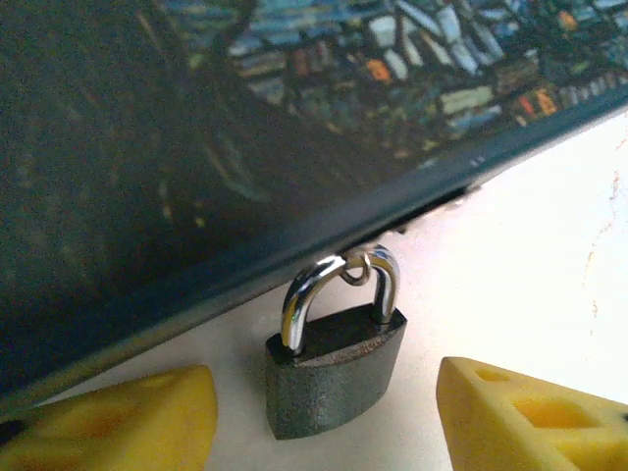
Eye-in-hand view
1. For this photo, is the spot at (300, 358) or the spot at (337, 440) closer to the camera?
spot at (300, 358)
2. What depth does the camera see the padlock @ (334, 368) at (mm)? Leave out the unit.
81
3. The spot at (352, 327) — depth (mm)? Leave out the unit.
85
4. How much further from the lens than the spot at (159, 424) is the spot at (359, 412) (mm)? Leave out the unit.
25
5. what is distance between the padlock @ (334, 368) and the spot at (359, 412)
(in mm) Leave out the unit.
21
6. Could you estimate how far the spot at (609, 153) is from the camera (mm)? Leave out the unit.
172
7. How far is the spot at (337, 440) to the spot at (352, 327) (mm)? Leave out the unit.
39
